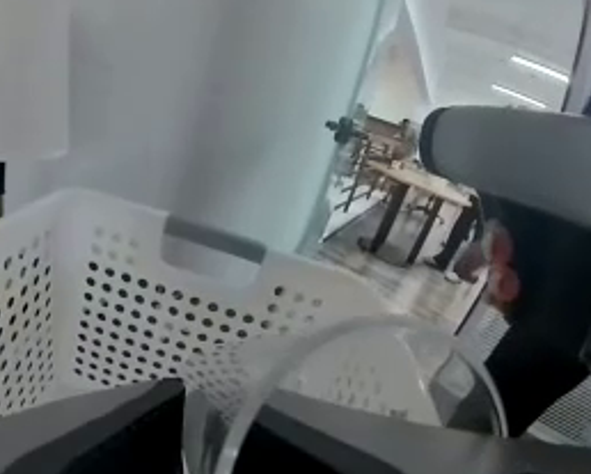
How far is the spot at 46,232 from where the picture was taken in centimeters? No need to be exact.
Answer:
Approx. 21 cm.
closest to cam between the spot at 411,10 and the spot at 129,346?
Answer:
The spot at 129,346.
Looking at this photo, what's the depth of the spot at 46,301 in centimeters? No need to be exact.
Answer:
Approx. 24 cm.
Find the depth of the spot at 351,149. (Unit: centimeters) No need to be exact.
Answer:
Approx. 107 cm.
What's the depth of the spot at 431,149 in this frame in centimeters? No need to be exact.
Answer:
Approx. 12 cm.
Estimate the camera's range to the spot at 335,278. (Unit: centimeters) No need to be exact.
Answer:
Approx. 28 cm.
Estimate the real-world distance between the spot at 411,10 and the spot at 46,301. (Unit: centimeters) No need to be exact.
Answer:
Approx. 349 cm.
